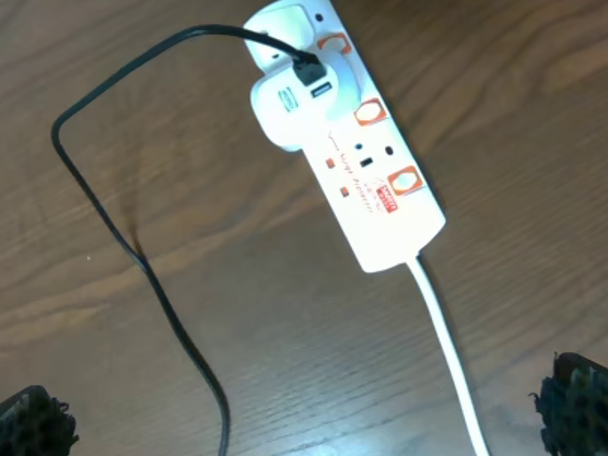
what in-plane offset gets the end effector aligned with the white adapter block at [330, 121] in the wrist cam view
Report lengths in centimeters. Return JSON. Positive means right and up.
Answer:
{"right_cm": 2.8, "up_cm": 0.5}
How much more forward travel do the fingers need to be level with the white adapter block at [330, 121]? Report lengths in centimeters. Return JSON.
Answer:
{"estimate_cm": 24.5}
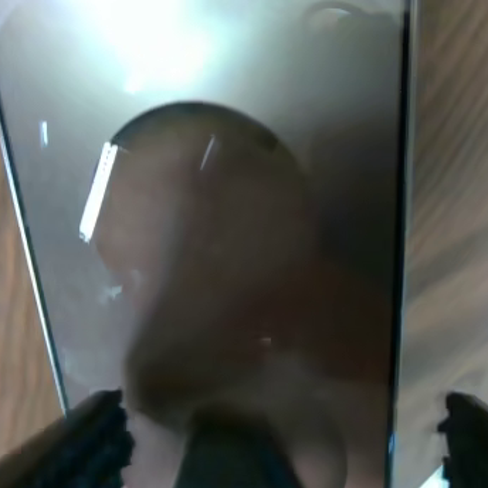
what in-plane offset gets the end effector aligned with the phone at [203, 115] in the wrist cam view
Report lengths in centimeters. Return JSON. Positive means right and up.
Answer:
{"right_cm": -4.0, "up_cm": 3.9}
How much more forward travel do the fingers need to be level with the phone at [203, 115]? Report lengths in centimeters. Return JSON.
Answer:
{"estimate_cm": 13.7}
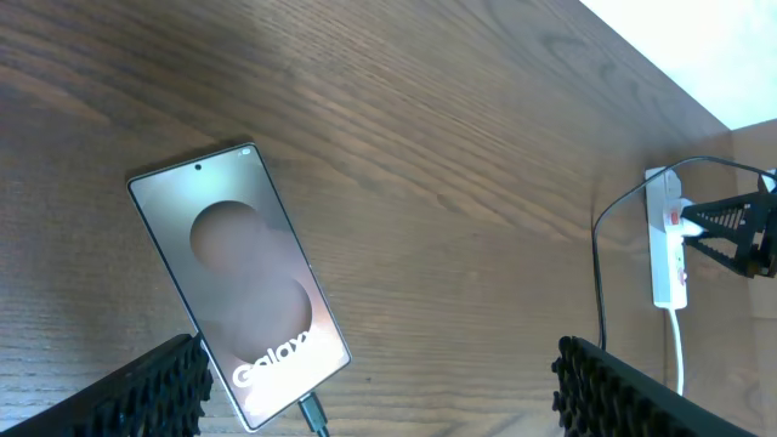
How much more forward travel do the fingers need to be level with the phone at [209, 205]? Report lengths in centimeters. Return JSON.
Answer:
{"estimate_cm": 14.4}
